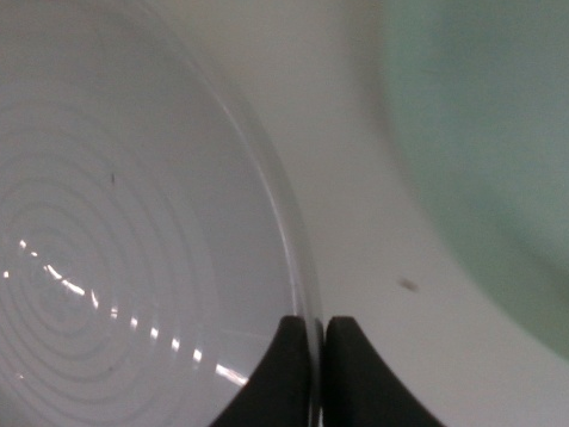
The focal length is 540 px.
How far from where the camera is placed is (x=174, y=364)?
0.161 meters

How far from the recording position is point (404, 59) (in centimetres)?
16.8

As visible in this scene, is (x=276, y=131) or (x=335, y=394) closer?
(x=335, y=394)

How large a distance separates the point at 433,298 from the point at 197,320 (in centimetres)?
7.8

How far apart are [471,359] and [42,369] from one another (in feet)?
0.456

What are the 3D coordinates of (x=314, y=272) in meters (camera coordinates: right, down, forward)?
(0.010, 0.021, 0.188)

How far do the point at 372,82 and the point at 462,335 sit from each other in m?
0.088

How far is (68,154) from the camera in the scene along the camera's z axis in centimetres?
15.8

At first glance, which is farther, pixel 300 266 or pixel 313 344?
pixel 300 266

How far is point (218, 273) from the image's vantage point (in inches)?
6.17

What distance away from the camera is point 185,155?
0.152 m

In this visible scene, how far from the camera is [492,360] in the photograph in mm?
177

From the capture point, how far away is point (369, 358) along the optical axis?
98 millimetres

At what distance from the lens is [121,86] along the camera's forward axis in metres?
0.151

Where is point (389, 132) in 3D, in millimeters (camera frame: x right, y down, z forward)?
(34, -26, 173)

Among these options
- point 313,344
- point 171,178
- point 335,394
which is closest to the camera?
point 335,394

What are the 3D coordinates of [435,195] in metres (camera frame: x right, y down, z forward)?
(0.049, -0.006, 0.173)

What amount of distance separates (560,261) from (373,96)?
7.7 cm

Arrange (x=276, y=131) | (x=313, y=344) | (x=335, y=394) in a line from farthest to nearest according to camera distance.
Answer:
1. (x=276, y=131)
2. (x=313, y=344)
3. (x=335, y=394)

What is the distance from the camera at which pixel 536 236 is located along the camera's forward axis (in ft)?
0.549

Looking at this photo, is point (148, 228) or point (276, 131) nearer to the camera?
point (148, 228)

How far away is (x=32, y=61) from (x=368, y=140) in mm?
104

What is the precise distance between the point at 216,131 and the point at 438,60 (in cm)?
7.2
